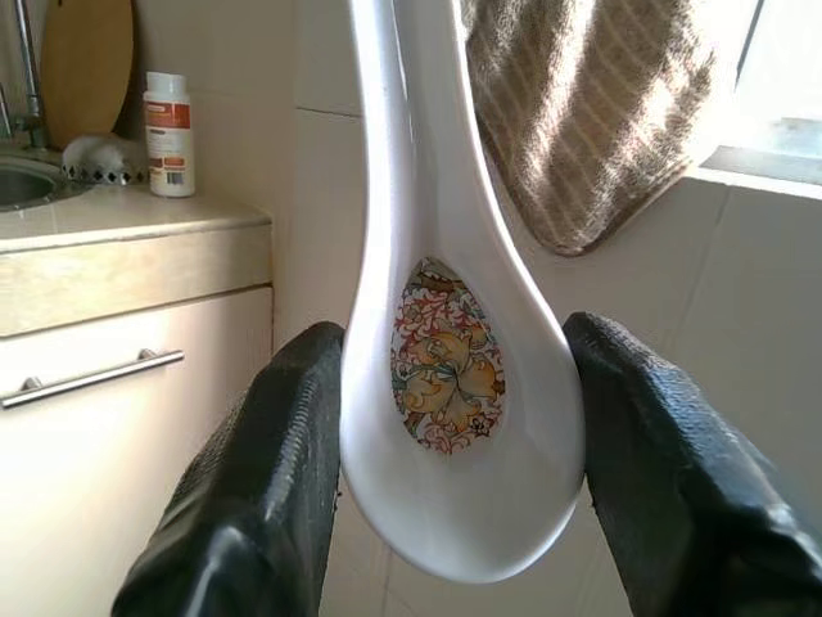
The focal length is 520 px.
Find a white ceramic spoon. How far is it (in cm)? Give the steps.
Pixel: (472, 514)
Edge pixels: (462, 48), (462, 581)
Span in the image = 581 - 48 = 533 px
Physical span ~ 9.4 cm
Distance from the camera = focal length * physical span / span in the image = 520 * 9.4 / 533 = 9.2 cm
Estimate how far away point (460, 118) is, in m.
0.094
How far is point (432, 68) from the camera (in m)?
0.095
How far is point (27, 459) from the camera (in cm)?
47.2
